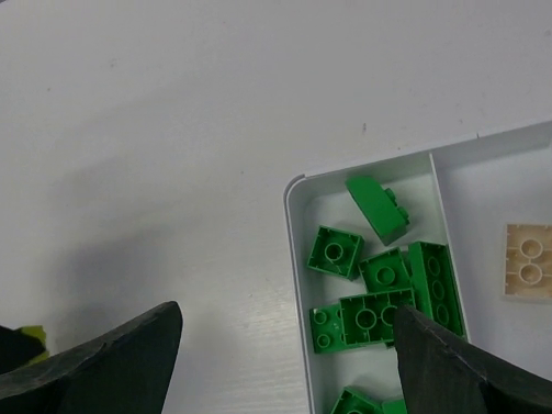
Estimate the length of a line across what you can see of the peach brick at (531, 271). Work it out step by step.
True span: about 4.7 cm
Endpoints: (531, 299), (533, 226)
Span in pixels = sqrt((533 - 531)^2 + (299 - 226)^2) = 73 px
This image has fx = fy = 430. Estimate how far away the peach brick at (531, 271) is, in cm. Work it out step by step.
Distance from the camera = focal length * true span / span in pixels = 430 * 4.7 / 73 = 27.7 cm
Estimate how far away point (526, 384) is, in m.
0.08
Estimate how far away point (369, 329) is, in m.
0.27
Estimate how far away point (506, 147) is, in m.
0.29
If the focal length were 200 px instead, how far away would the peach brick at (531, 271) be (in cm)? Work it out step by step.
Distance from the camera = focal length * true span / span in pixels = 200 * 4.7 / 73 = 12.9 cm
